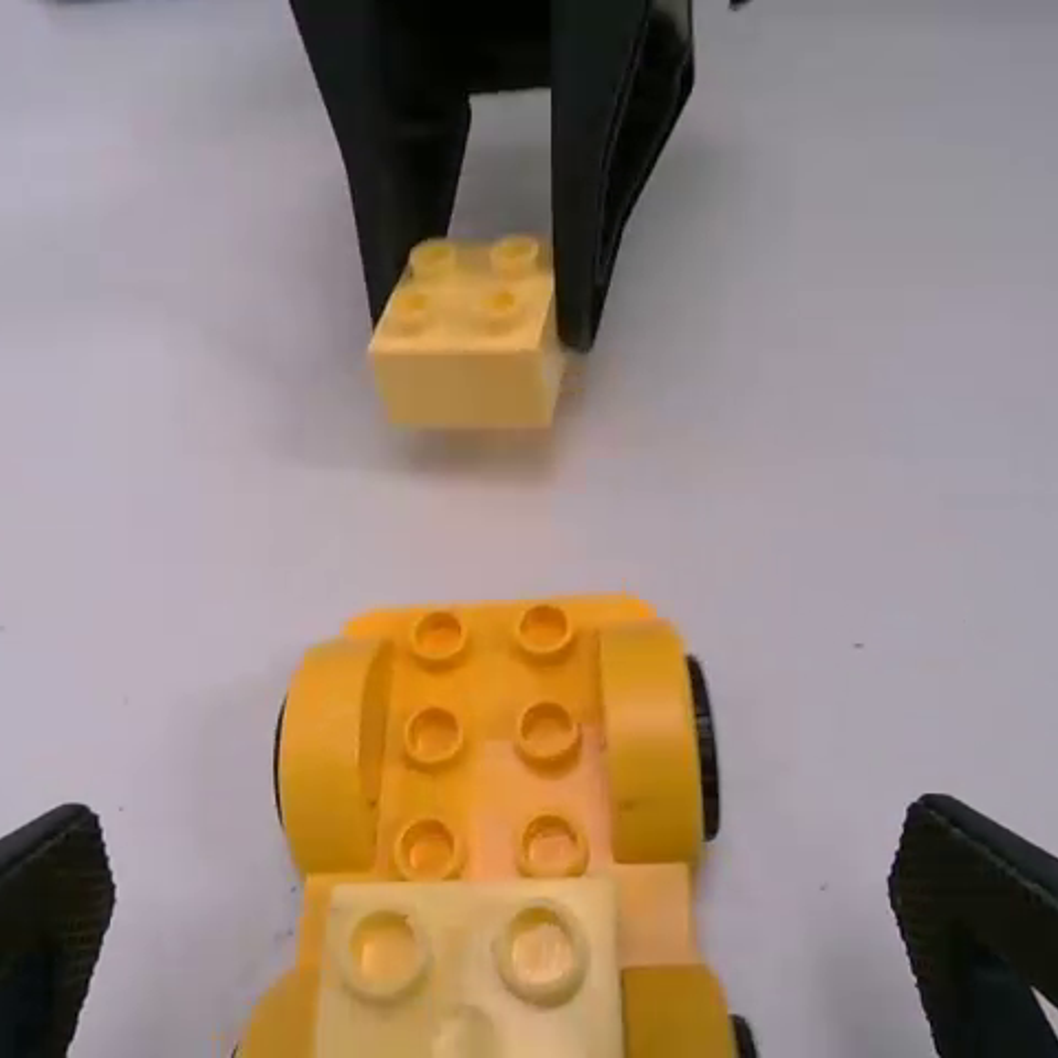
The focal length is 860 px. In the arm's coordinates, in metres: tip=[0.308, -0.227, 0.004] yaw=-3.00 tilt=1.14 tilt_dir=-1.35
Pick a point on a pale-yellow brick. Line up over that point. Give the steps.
Pale-yellow brick: at (466, 990)
Spot straight below the gripper: (510, 861)
Gap right in the picture ~ -0.005 m
Gap up in the picture ~ -0.012 m
Picture right, in the arm's axes = (cos(yaw), sin(yaw)) = (cos(-3.00), sin(-3.00)) = (-0.990, -0.141)
Picture up, in the arm's axes = (-sin(yaw), cos(yaw)) = (0.141, -0.990)
Move = gap right * picture right + gap up * picture up = -0.005 * (-0.990, -0.141) + (-0.012) * (0.141, -0.990) = (0.003, 0.013) m
Target = tip + move = (0.308, -0.227) + (0.003, 0.013) = (0.311, -0.214) m
Distance to move = sqrt(0.003**2 + 0.013**2) = 0.013 m
Lined up before moving (within 0.02 m)? 0.013 < 0.02, so yes
